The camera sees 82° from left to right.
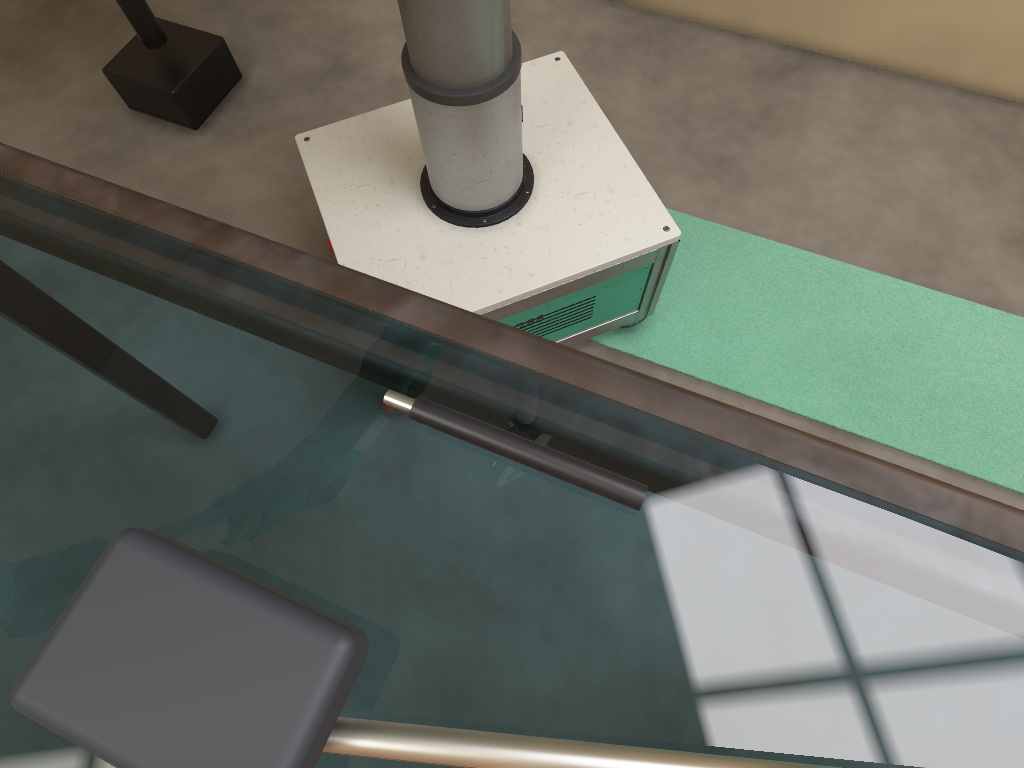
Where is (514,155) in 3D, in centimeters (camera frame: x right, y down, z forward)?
(0.4, -35.3, 90.6)

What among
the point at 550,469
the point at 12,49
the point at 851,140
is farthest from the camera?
the point at 12,49

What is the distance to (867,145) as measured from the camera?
1.459 meters

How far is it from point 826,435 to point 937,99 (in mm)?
1030

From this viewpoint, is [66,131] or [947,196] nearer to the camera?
[947,196]

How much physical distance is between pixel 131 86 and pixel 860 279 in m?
1.793

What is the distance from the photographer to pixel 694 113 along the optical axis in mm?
1513

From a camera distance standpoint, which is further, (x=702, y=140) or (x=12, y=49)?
(x=12, y=49)

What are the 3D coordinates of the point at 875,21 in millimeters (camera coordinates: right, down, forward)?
(916, -914, 1479)

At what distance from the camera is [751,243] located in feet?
4.385

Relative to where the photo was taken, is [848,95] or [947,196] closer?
[947,196]

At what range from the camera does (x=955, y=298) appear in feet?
4.161

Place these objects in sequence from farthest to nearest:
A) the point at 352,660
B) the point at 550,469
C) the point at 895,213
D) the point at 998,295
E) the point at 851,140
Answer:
the point at 851,140 > the point at 895,213 > the point at 998,295 > the point at 550,469 > the point at 352,660

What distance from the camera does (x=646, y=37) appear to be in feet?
5.358

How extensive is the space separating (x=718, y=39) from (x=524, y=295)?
1.201 meters

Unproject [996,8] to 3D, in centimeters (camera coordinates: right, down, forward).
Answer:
(112.3, -87.0, 136.0)

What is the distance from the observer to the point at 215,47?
1.480 meters

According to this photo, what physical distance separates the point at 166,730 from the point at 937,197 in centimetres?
172.6

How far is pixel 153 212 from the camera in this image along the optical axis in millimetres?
487

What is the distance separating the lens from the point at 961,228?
135.2cm

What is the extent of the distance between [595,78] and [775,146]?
0.501 meters

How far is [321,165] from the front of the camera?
1045mm

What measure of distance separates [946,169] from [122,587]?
1.796m
